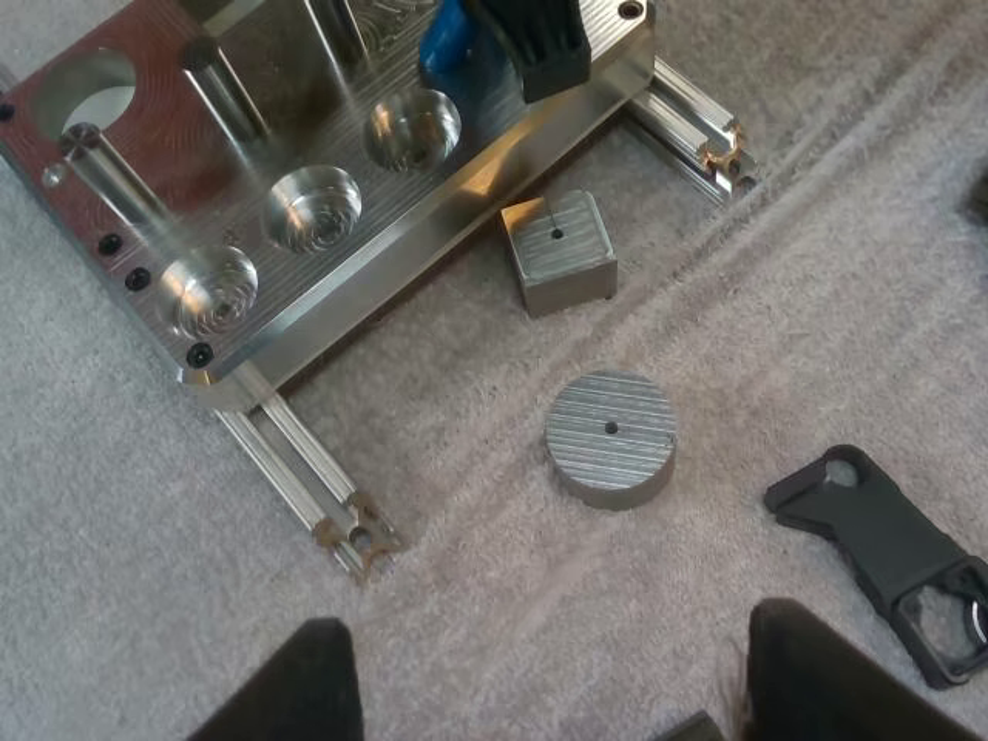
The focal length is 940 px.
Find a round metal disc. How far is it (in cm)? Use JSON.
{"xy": [612, 420], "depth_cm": 35.8}
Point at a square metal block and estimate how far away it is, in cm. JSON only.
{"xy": [564, 258], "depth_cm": 38.6}
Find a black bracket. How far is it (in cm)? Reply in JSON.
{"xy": [842, 497], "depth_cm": 35.1}
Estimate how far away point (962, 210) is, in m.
0.401
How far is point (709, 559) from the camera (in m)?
0.361
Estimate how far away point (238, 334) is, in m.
0.362
